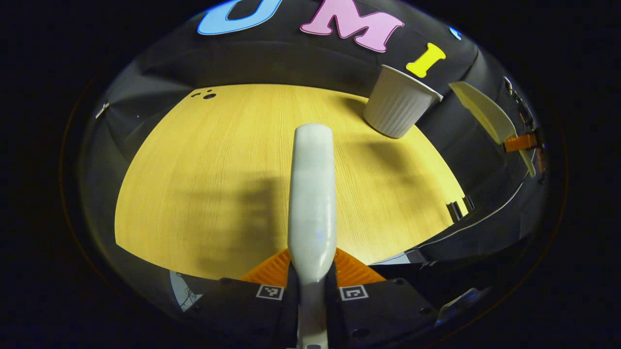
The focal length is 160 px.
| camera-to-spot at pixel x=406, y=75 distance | 27.7 cm |
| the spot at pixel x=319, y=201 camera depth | 11.2 cm |
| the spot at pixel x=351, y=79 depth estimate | 55.4 cm |
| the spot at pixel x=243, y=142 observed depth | 32.0 cm |
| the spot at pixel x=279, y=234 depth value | 21.9 cm |
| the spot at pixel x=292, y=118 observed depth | 41.7 cm |
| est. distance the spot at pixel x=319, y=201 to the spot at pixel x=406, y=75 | 46.2 cm |
